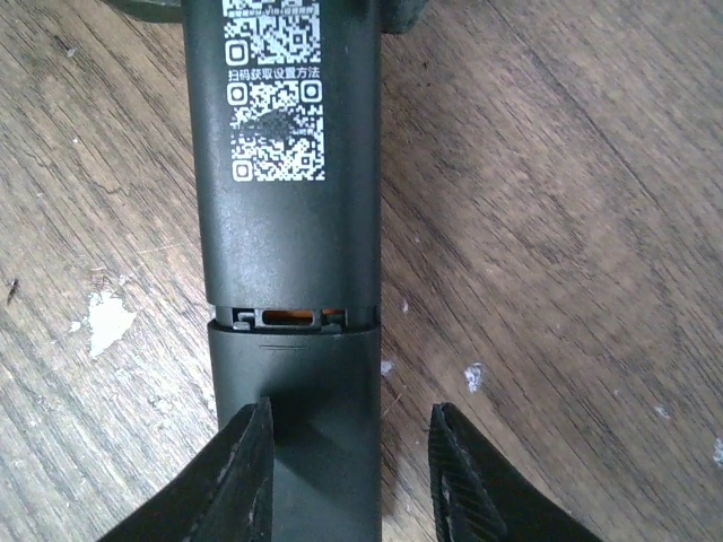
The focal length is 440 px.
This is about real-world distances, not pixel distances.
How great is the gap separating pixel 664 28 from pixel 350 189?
95 mm

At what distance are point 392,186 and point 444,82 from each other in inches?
1.25

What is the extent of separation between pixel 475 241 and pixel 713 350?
0.06 m

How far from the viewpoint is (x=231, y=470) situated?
65 mm

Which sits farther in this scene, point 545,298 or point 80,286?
point 80,286

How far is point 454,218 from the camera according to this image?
11.9cm

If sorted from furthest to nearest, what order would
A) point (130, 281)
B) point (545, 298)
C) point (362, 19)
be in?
point (130, 281)
point (545, 298)
point (362, 19)

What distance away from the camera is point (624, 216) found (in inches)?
4.41

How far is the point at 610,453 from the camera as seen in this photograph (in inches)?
4.36

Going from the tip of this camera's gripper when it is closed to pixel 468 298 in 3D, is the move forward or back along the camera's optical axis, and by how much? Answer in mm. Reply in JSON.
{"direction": "forward", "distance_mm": 23}

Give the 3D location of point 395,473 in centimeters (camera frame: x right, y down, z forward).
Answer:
(1.0, 5.5, 12.0)

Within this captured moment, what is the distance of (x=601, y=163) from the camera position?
0.11 metres

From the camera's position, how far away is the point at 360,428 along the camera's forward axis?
0.321 ft

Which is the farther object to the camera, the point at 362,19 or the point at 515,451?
the point at 515,451

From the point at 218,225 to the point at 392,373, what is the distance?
6.1 centimetres

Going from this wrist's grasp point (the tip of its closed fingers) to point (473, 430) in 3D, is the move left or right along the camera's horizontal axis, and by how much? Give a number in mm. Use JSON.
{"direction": "right", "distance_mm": 18}

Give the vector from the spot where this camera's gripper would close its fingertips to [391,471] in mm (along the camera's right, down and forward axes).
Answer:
(7, 20, 25)

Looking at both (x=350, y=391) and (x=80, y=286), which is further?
(x=80, y=286)

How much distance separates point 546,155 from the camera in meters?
0.12

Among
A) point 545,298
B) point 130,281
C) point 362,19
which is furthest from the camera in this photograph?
point 130,281

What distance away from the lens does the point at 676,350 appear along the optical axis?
0.357 ft

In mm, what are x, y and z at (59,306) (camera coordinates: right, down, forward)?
(-96, 11, 140)

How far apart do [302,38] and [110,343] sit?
108 millimetres

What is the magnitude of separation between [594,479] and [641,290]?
4.9 centimetres

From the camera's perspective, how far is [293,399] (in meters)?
0.10

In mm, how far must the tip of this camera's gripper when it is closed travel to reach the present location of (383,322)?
34

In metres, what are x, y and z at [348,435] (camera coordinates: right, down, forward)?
(-0.002, 0.036, 0.097)
